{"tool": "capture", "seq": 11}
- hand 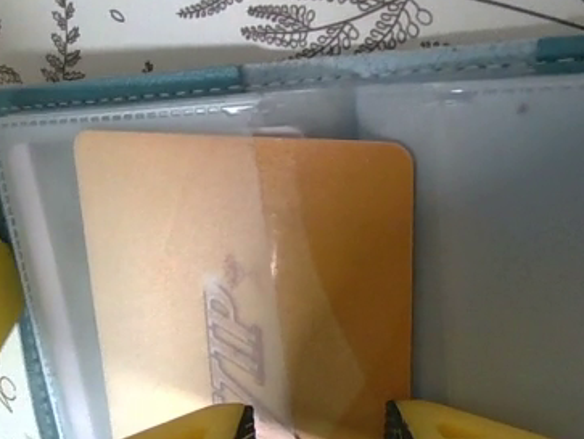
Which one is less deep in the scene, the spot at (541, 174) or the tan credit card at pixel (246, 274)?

Should be the spot at (541, 174).

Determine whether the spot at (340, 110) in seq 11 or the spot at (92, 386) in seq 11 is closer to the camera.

I'd say the spot at (340, 110) in seq 11.

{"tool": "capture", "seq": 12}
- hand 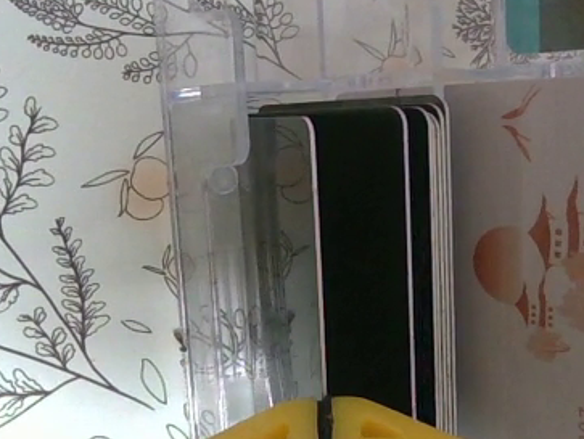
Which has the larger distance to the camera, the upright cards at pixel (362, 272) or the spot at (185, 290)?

The spot at (185, 290) is more distant.

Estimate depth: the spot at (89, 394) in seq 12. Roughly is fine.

The depth is 13 cm.

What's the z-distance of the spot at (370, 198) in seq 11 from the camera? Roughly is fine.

It's roughly 8 cm from the lens.

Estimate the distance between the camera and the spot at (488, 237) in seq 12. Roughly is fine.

It's about 9 cm away.

